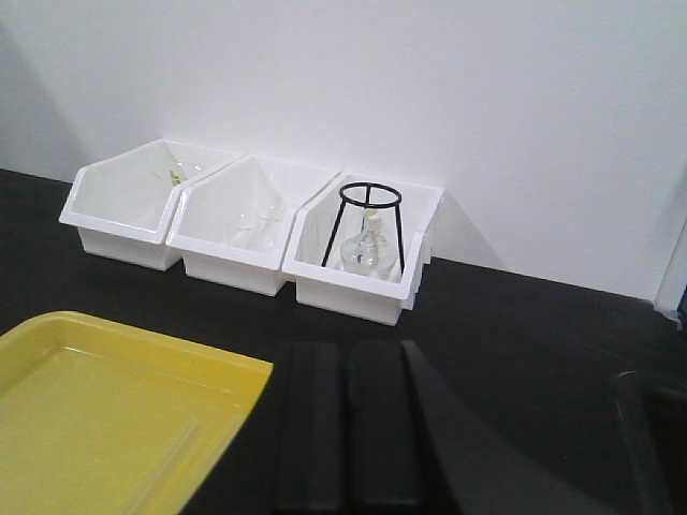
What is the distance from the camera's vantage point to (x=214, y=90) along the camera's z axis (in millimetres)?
814

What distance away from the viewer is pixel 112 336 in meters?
0.54

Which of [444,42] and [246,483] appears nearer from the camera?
[246,483]

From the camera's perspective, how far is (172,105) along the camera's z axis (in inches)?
33.33

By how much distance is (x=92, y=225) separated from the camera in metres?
0.69

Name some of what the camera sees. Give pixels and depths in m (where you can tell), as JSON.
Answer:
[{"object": "flask", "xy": [367, 231], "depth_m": 0.690}, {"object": "tray", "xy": [119, 408], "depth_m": 0.486}, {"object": "slim clear tube", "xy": [172, 460]}]

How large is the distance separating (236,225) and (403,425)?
2.423 feet

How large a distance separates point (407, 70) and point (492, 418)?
1.497 feet

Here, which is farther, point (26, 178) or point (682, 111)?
point (26, 178)

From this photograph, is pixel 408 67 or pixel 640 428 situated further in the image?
pixel 408 67

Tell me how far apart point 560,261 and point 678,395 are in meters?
0.24

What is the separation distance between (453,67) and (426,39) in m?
0.05

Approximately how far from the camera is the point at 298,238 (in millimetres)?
636

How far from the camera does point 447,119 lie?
0.73 metres

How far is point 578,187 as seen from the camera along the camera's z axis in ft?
2.34

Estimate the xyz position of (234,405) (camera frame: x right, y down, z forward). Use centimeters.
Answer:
(-10.2, 15.1, 49.8)

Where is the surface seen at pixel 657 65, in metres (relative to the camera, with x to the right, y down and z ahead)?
(0.370, -0.211, 0.630)

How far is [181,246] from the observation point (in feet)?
2.16
